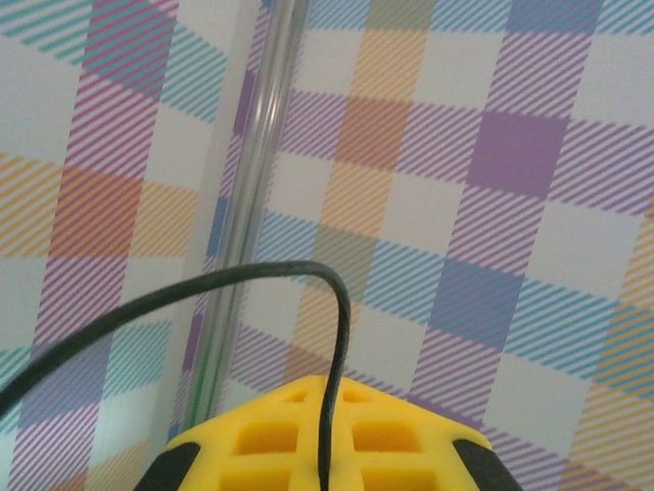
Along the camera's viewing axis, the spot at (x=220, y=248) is 58.3 centimetres out.
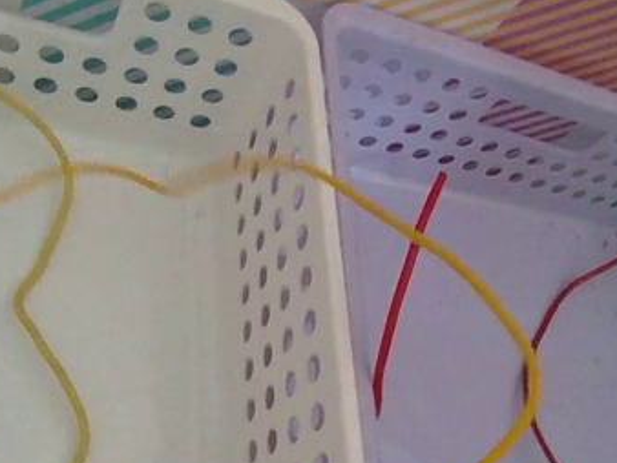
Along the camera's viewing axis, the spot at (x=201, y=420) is 25.6 centimetres out.
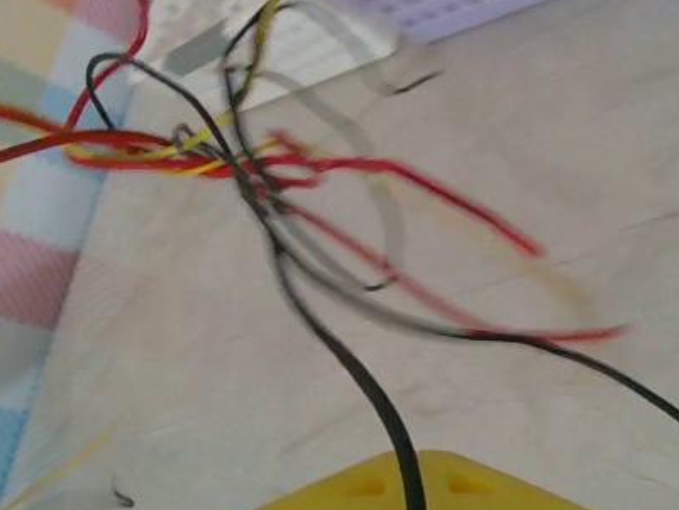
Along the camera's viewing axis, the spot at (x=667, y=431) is 20.8 centimetres out.
